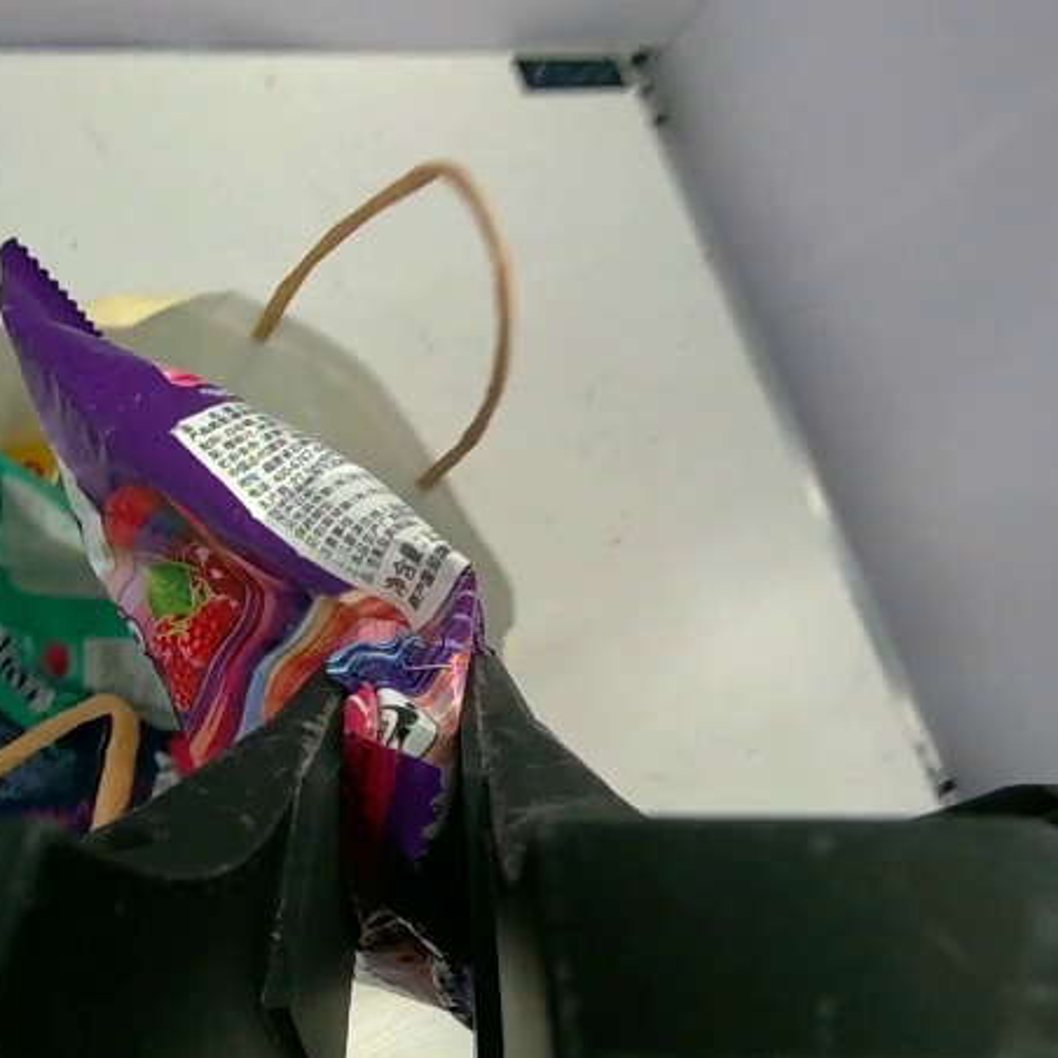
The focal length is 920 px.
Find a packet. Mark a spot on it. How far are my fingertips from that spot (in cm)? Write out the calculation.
Where the fingertips would meet: at (419, 674), depth: about 14.9 cm
Packet: at (260, 560), depth: about 14.6 cm
Forward = object depth - fingertip depth = 14.6 - 14.9 = -0.3 cm
Right of the fingertips: about -2.5 cm
Down from the fingertips: about -1.8 cm
Total distance = sqrt(forward^2 + right^2 + down^2) = sqrt((-0.3)^2 + (-2.5)^2 + (-1.8)^2) = 3.1 cm
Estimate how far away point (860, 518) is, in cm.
75.0
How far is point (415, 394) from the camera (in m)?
0.613
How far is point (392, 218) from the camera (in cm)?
64.1
